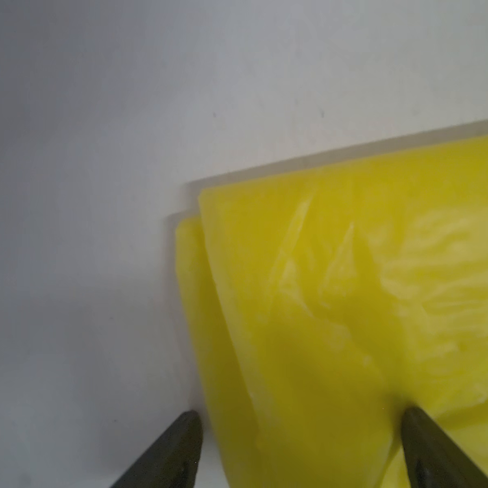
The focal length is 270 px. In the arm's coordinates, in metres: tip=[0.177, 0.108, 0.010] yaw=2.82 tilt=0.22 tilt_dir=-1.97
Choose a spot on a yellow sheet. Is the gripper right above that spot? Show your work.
Yellow sheet: pixel (423, 295)
Going straight down, the gripper lands at: (277, 398)
Error right in the picture ≈ 0.043 m
Error up in the picture ≈ 0.041 m
Picture right, in the arm's axes = (cos(yaw), sin(yaw)) = (cos(2.82), sin(2.82)) = (-0.949, 0.316)
Picture up, in the arm's axes = (-sin(yaw), cos(yaw)) = (-0.316, -0.949)
Move = error right × picture right + error up × picture up = 0.043 × (-0.949, 0.316) + 0.041 × (-0.316, -0.949) = (-0.054, -0.025) m
Goal = tip + move = (0.177, 0.108) + (-0.054, -0.025) = (0.123, 0.083) m
Length of the move = √((-0.054)² + (-0.025)²) = 0.060 m
Lined up (within 0.02 m)? 0.060 ≥ 0.02, so no
